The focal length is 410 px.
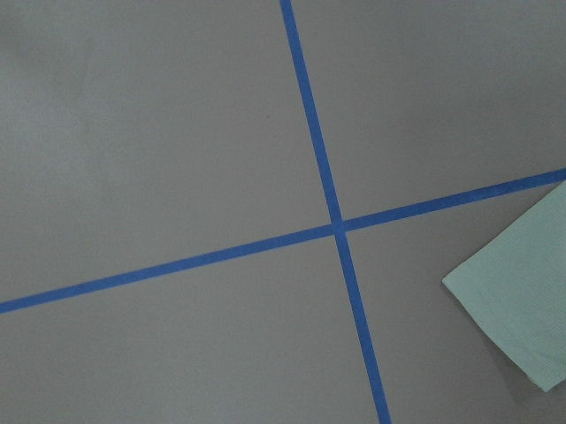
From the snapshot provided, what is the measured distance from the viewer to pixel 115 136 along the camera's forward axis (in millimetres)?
391

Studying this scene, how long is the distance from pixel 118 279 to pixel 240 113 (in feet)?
0.630

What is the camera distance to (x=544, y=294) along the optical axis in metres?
0.345

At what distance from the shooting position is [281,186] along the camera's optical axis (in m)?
0.373

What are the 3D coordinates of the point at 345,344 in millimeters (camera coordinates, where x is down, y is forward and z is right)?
(114, 360, 54)

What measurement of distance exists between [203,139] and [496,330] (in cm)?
30.7

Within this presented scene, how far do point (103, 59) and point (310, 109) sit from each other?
207 millimetres

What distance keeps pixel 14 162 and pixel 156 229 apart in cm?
16.0

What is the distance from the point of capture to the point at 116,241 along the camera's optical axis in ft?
1.268

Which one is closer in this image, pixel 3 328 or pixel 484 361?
pixel 484 361

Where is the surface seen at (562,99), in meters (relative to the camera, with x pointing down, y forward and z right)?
(-0.099, 0.351, 0.239)

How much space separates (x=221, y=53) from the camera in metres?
0.385

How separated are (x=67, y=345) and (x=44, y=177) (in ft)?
0.531

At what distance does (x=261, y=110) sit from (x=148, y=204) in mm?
137

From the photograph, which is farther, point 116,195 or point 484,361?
point 116,195

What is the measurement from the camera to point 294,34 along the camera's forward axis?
0.379 meters

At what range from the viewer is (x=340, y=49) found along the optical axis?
0.374 m

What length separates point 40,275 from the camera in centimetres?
39.3

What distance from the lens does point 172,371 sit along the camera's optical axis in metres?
0.375

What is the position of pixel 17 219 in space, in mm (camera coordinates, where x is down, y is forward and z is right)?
(5, 398, -258)

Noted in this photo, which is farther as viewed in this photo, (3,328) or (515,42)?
(3,328)
